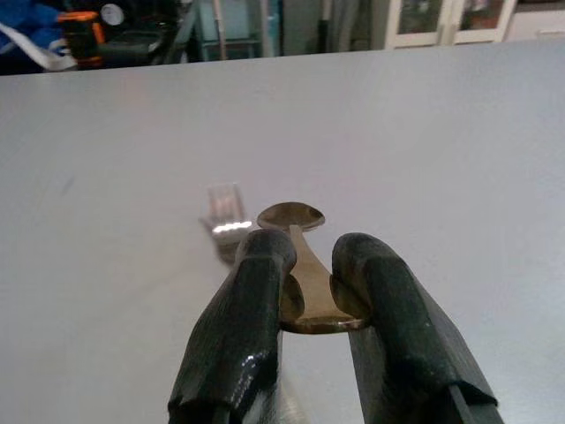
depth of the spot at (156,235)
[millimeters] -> 235 millimeters.
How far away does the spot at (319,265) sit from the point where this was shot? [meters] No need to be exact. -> 0.10 meters.
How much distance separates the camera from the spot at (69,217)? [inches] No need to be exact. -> 10 inches.
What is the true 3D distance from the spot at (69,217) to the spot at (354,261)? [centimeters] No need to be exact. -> 24 centimeters.
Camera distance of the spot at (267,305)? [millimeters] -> 65 millimeters.
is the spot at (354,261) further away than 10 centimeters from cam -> No.
